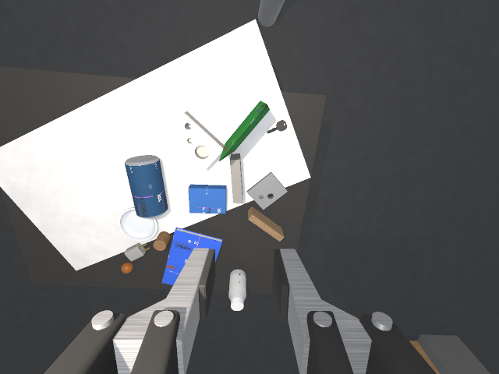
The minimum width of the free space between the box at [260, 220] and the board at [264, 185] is 1.3 centimetres.
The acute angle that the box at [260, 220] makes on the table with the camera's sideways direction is 39 degrees.
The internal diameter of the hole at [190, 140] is 1.2 centimetres.
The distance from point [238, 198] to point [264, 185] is 7.3 centimetres.
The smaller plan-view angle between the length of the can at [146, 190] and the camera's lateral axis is 89 degrees.
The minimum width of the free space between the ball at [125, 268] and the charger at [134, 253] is 2.1 centimetres.
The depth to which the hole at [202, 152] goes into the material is 1.8 centimetres.
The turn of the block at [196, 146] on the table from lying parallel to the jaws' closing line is 43 degrees.
